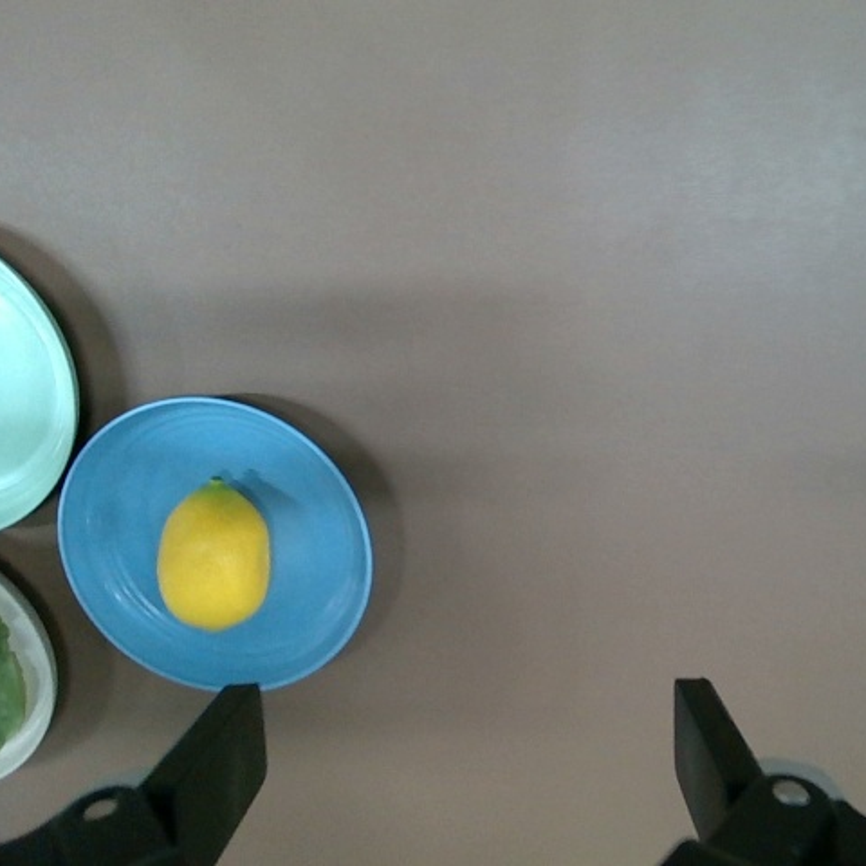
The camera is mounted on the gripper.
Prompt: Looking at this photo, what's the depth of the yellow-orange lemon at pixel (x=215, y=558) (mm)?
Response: 391 millimeters

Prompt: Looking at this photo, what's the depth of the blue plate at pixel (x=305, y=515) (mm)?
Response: 433 millimeters

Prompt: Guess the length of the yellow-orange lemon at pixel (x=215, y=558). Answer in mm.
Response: 88 millimeters

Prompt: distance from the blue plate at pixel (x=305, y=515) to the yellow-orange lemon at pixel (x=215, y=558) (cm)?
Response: 6.0 centimeters

